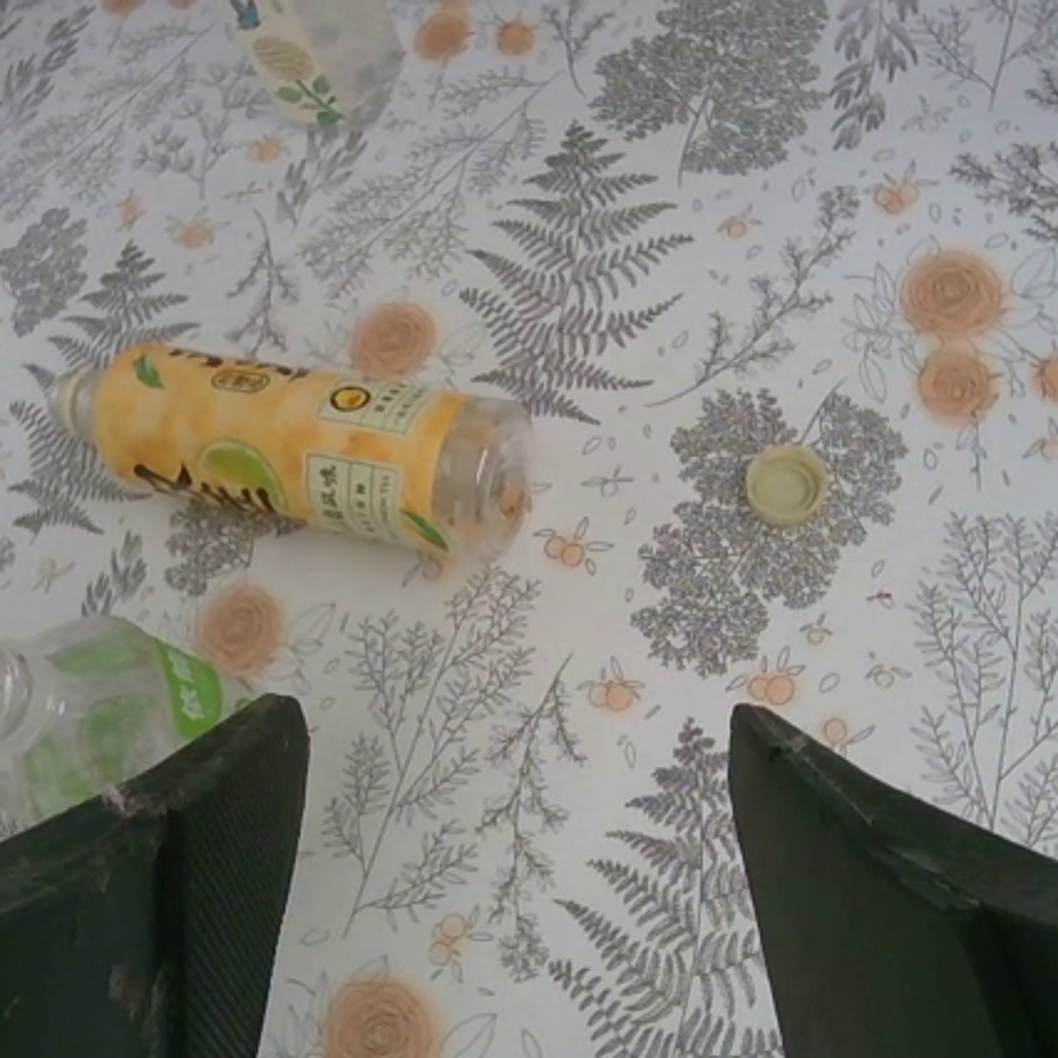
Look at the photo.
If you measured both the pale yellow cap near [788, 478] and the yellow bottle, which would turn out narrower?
the pale yellow cap
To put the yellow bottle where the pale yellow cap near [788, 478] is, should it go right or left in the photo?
right
